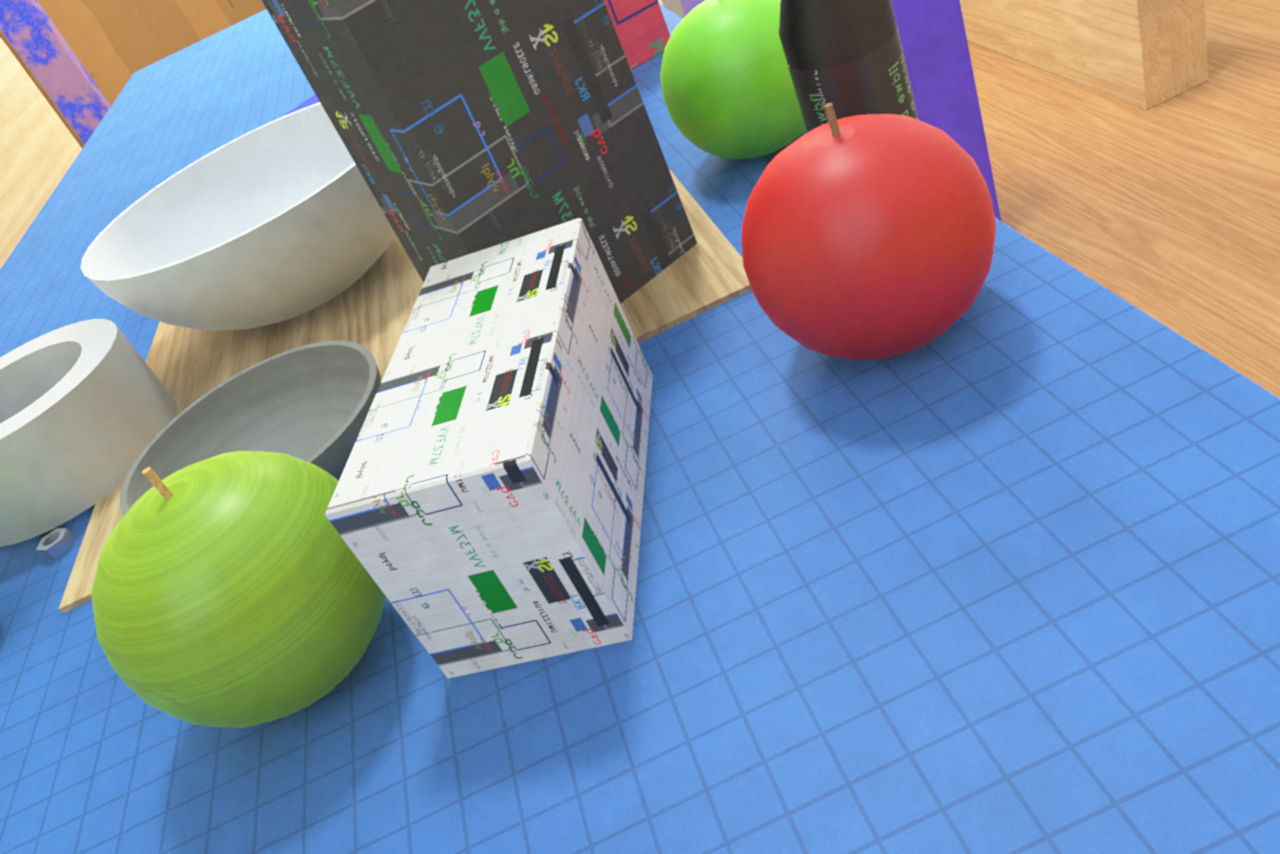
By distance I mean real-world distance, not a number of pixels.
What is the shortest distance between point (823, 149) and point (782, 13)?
0.096 m

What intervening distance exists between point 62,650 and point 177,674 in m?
0.155

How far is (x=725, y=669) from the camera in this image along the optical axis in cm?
27.3

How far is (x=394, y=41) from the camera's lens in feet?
1.152

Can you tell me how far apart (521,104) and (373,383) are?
0.119 meters

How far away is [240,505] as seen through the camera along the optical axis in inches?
11.29

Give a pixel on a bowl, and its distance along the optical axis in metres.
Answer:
(260, 258), 0.491 metres

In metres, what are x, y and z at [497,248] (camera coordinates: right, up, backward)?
(-0.049, 0.061, -0.359)

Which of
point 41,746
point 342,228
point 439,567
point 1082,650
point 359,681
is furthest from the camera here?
point 342,228

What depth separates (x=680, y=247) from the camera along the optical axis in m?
0.451

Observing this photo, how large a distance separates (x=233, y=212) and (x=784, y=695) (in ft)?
1.683

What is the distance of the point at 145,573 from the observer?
0.278 m

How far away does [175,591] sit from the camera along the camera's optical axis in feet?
0.903

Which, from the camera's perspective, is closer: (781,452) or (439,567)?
(439,567)

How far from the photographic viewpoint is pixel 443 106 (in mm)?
368

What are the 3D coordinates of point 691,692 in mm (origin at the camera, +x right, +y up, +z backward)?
(13, -69, -271)

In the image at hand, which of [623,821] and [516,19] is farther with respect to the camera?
[516,19]

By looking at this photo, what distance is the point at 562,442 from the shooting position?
0.916 ft
